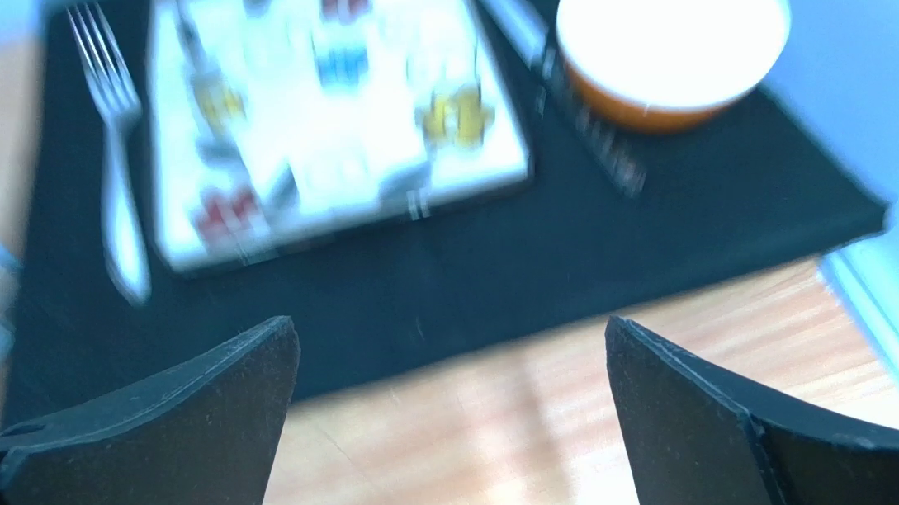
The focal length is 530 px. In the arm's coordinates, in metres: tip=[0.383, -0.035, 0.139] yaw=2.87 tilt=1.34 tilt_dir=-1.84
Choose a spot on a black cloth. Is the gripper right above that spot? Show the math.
Black cloth: pixel (435, 287)
Going straight down, the gripper lands at: (464, 419)
Gap right in the picture ≈ -0.014 m
Gap up in the picture ≈ 0.065 m
Picture right, in the arm's axes = (cos(yaw), sin(yaw)) = (cos(2.87), sin(2.87)) = (-0.963, 0.268)
Picture up, in the arm's axes = (-sin(yaw), cos(yaw)) = (-0.268, -0.963)
Move = gap right · picture right + gap up · picture up = -0.014 · (-0.963, 0.268) + 0.065 · (-0.268, -0.963) = (-0.004, -0.066) m
Target = tip + move = (0.383, -0.035) + (-0.004, -0.066) = (0.379, -0.101) m
Distance to move = √((-0.004)² + (-0.066)²) = 0.066 m
Lined up (within 0.02 m)? 0.066 ≥ 0.02, so no
